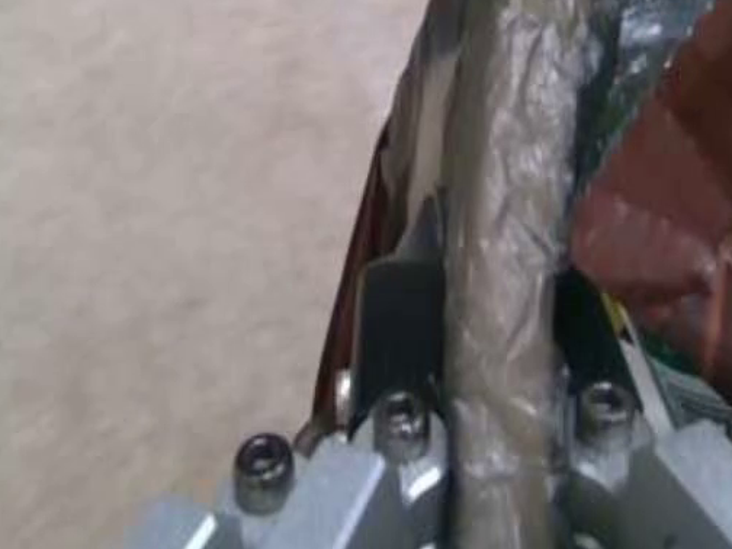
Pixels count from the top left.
### Tell me the distance from the viewpoint to the spot at (132, 439). (Unit: m)
0.433

### Tell me the distance from the viewpoint to the spot at (22, 417). (Unit: m)
0.439

### Tell me the distance from the viewpoint to the spot at (70, 389). (Unit: m)
0.446

### Tell me the distance from the viewpoint to the spot at (147, 394). (Unit: m)
0.445

